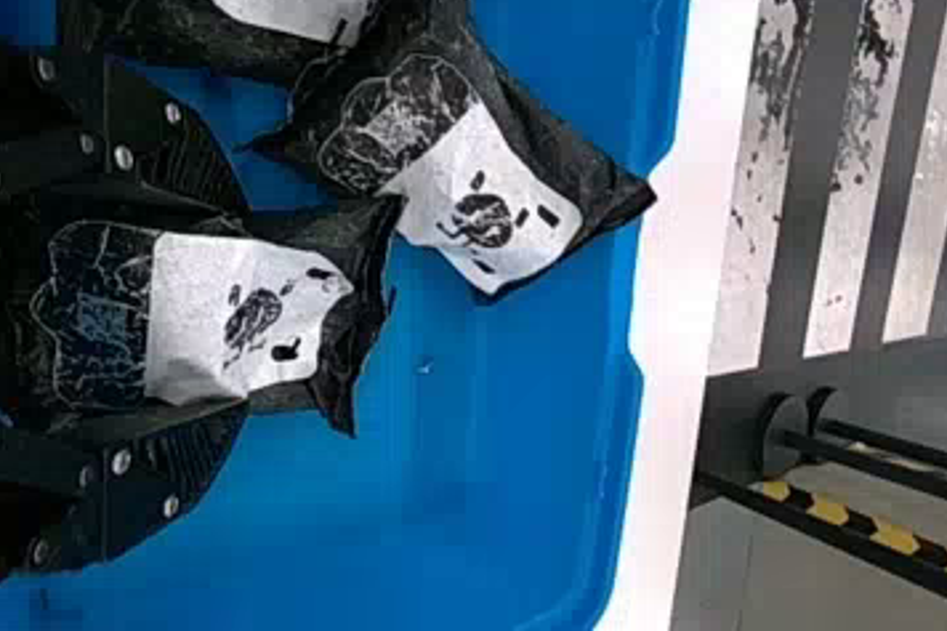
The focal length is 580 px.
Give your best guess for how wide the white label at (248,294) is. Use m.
0.054
